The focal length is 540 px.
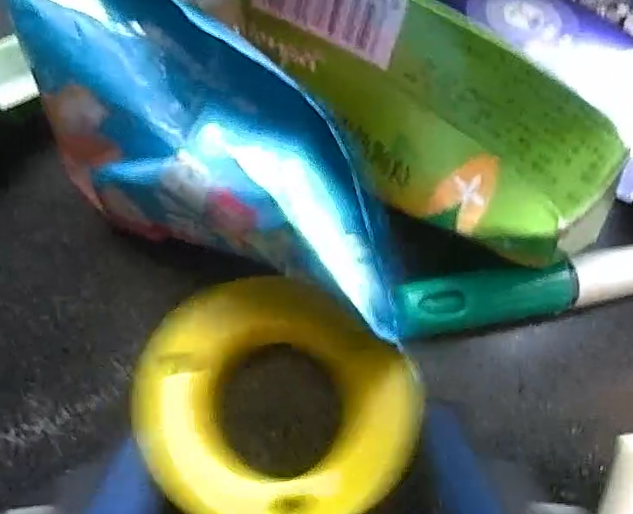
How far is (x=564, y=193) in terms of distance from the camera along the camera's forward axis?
0.097m

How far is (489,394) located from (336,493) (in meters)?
0.049

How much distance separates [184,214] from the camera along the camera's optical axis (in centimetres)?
10.3

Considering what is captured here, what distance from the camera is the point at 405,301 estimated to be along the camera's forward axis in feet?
0.411

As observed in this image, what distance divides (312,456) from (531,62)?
99 millimetres

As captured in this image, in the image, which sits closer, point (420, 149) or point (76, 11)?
point (76, 11)

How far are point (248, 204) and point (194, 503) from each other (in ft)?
0.199

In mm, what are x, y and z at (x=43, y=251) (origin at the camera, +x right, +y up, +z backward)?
(-76, 2, -136)

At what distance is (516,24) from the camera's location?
0.390 ft

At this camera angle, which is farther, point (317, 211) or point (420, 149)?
point (420, 149)

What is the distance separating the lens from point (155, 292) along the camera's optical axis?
0.133 metres

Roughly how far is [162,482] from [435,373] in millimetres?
70

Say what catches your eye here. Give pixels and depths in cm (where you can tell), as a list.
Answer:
- blue foil snack bag [196, 132]: 9.4 cm
- yellow plastic ring spool [277, 407]

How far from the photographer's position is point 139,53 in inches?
3.77

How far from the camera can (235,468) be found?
0.345ft

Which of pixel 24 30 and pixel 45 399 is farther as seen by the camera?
pixel 45 399

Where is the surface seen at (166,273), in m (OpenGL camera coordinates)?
(-0.039, -0.004, -0.135)

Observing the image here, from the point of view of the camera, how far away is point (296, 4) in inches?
4.57
